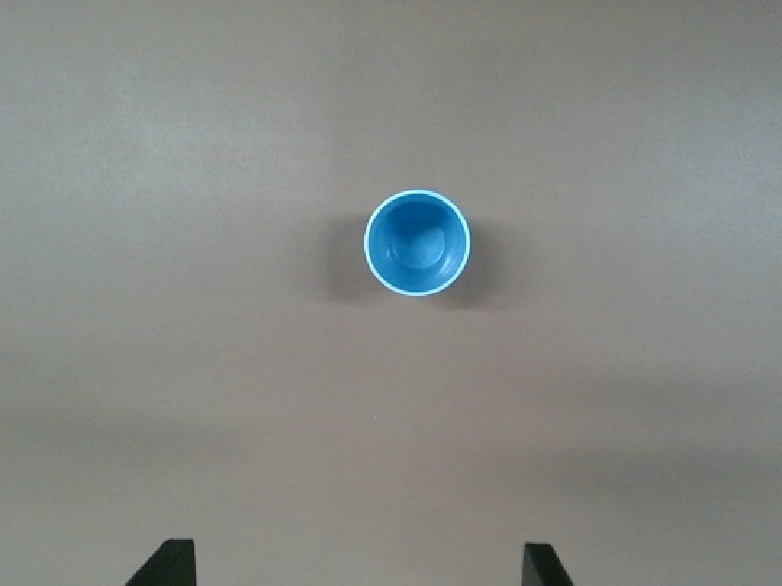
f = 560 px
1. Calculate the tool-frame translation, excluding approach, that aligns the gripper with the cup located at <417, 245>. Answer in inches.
It's 1.1 in to the right and 4.5 in up.
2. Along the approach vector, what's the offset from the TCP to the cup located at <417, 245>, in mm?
I'd say 367 mm.
